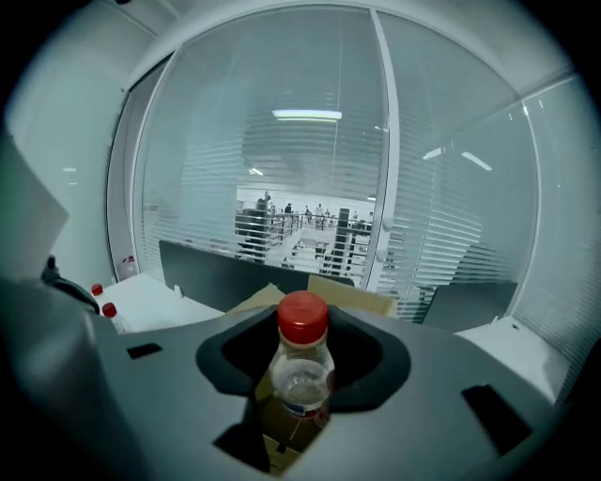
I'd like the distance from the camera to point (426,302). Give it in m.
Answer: 0.382
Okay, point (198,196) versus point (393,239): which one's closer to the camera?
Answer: point (393,239)
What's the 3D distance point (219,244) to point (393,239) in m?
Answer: 0.622
